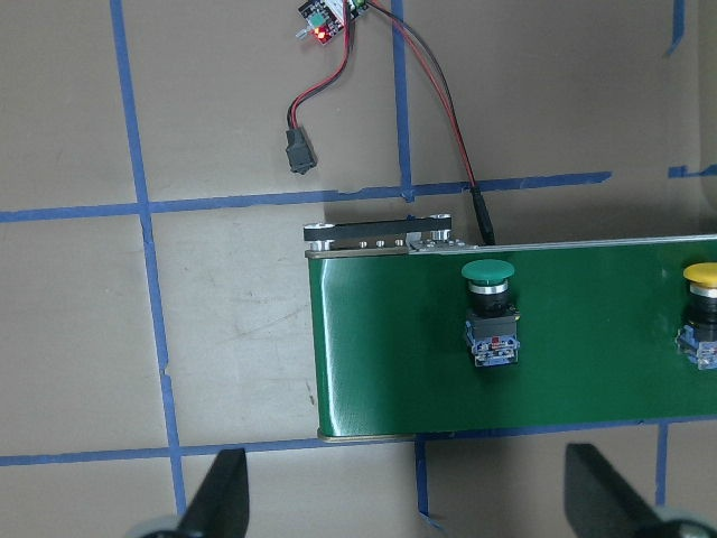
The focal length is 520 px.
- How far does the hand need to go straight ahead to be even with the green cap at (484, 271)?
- 241 mm.
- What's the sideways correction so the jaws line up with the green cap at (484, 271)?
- Right by 79 mm.
